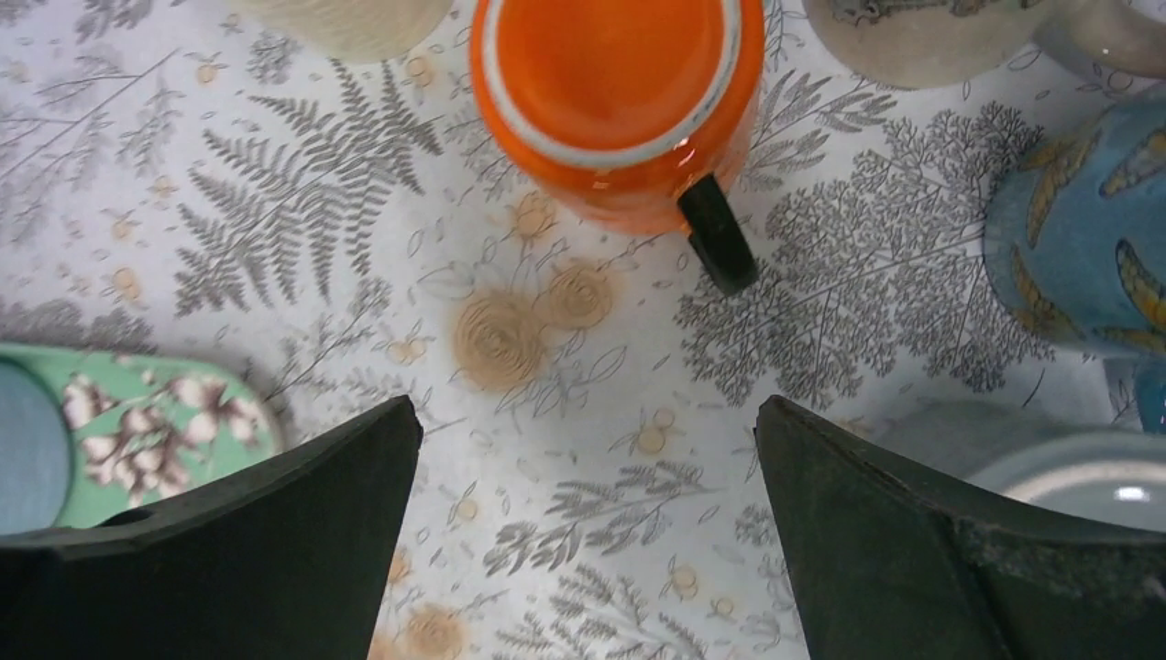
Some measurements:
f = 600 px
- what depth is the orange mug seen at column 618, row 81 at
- Close to 154 mm.
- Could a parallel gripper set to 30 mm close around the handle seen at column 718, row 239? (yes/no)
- yes
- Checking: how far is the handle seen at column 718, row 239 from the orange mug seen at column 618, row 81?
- ~53 mm
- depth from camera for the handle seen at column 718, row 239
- That's 176 mm.
